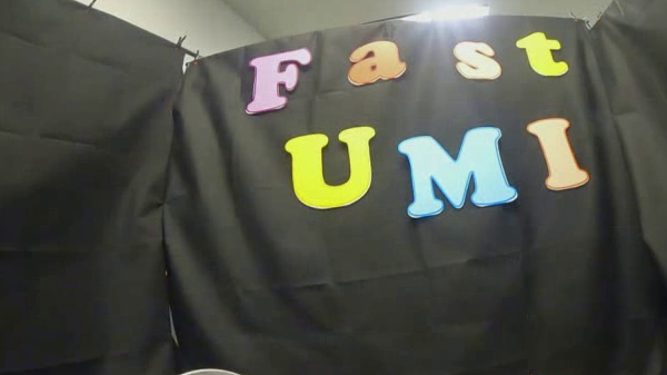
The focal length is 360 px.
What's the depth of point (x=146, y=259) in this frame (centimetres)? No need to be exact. 117
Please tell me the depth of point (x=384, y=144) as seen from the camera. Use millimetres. 1274
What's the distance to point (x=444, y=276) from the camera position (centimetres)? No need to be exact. 102
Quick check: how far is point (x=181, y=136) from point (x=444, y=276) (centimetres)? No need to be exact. 123
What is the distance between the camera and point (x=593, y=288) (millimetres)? 882
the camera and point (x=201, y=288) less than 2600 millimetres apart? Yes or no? Yes
